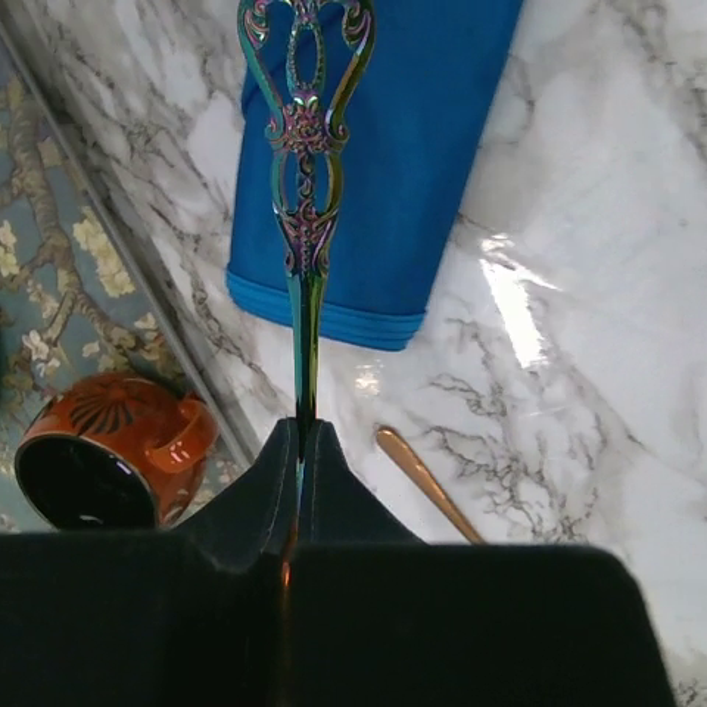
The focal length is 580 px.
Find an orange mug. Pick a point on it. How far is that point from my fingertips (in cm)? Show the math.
Where the fingertips would meet: at (309, 433), depth: about 14.9 cm
Orange mug: at (145, 435), depth: about 24.7 cm
Ahead = object depth - fingertip depth = 24.7 - 14.9 = 9.8 cm
Right of the fingertips: about -7.5 cm
Down from the fingertips: about 1.3 cm
Total distance = sqrt(ahead^2 + right^2 + down^2) = sqrt(9.8^2 + (-7.5)^2 + 1.3^2) = 12.4 cm
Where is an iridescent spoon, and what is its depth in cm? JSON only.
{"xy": [305, 128], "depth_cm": 12.1}
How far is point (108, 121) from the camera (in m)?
0.237
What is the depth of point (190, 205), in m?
0.245
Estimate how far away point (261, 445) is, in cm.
30.1
